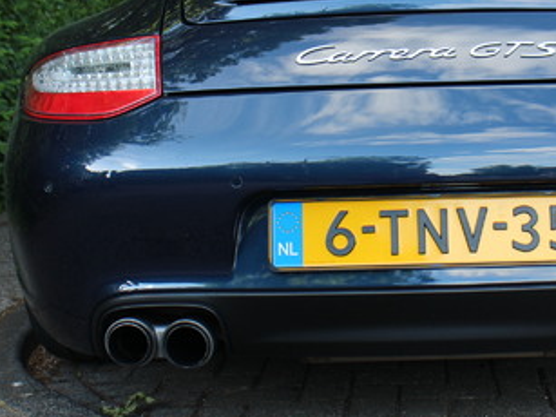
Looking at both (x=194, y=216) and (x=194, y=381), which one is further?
(x=194, y=381)

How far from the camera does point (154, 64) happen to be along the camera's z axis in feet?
7.73

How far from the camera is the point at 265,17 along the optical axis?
2363 mm

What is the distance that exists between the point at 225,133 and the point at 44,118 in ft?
1.51

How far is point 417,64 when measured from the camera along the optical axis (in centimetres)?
224

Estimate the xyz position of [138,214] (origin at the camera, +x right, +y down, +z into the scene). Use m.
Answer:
(-0.30, 0.01, 2.29)

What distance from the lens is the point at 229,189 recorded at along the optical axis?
2.24 metres

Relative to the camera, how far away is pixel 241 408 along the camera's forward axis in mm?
2929

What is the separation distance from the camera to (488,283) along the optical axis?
218 cm

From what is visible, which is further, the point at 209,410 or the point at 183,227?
the point at 209,410

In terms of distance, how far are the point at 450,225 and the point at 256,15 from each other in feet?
2.13

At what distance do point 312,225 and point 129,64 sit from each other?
0.56m

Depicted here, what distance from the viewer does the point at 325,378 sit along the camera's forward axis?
3.14 metres

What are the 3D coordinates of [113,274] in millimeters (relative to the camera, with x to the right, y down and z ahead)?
(-358, 144, 2337)

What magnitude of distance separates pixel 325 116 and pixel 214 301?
46 cm

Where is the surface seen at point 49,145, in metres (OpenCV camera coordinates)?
(-0.51, -0.14, 2.39)

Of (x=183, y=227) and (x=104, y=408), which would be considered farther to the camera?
(x=104, y=408)

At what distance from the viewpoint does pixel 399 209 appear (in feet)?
7.25

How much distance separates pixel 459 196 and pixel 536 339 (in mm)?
365

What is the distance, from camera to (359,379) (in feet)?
10.2

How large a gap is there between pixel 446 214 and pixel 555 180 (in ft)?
0.79
